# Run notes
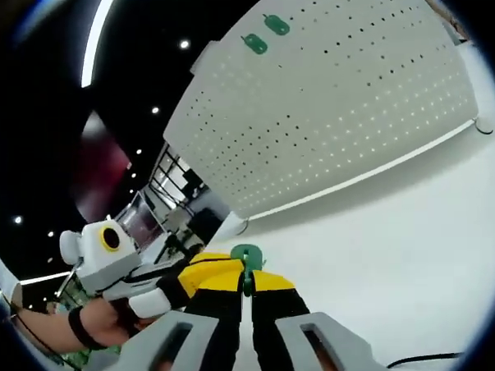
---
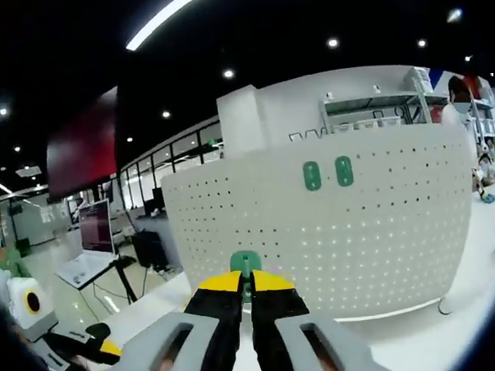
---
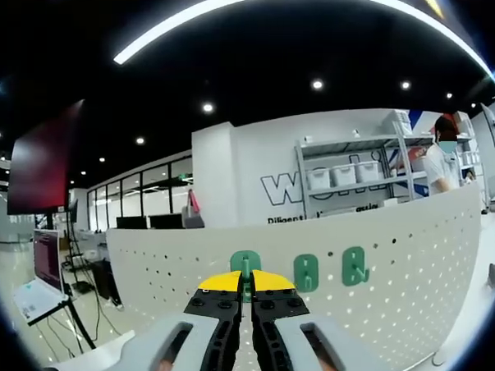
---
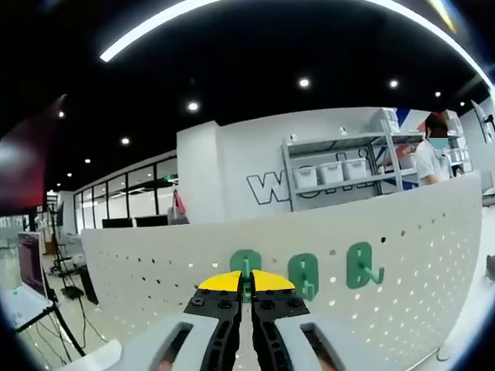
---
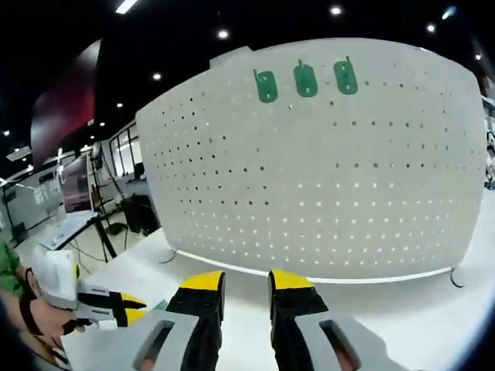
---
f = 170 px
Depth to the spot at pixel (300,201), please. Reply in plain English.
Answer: Estimated at 22.9 centimetres.
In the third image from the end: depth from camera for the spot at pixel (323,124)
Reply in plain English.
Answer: Roughly 252.1 centimetres.
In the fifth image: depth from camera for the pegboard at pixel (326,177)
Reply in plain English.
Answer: The depth is 20.4 centimetres.
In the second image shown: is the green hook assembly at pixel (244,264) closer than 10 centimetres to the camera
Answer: no
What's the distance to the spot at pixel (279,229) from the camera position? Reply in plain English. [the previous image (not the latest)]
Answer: That's 13.4 centimetres.
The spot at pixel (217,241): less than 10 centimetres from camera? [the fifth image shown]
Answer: no
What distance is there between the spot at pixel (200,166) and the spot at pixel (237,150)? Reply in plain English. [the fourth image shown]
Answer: Around 64.8 centimetres, point to point.
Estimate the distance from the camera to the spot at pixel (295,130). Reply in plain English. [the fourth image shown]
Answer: It's roughly 260.0 centimetres from the lens.
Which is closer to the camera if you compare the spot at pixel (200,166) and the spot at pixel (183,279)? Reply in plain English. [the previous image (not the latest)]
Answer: the spot at pixel (183,279)
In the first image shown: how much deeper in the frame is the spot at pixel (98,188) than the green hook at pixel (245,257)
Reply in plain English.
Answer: Estimated 44.6 centimetres.
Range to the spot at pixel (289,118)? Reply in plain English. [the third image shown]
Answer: Maybe 268.4 centimetres.
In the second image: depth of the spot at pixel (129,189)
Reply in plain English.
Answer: That's 525.0 centimetres.
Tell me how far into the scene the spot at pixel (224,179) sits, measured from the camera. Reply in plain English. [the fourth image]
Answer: Roughly 265.8 centimetres from the viewpoint.
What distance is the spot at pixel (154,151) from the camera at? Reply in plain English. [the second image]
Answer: Its depth is about 474.2 centimetres.
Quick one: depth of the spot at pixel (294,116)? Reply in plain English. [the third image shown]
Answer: It's roughly 266.7 centimetres from the lens.
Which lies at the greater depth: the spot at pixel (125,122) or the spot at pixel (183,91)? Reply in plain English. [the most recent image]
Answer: It's the spot at pixel (125,122).
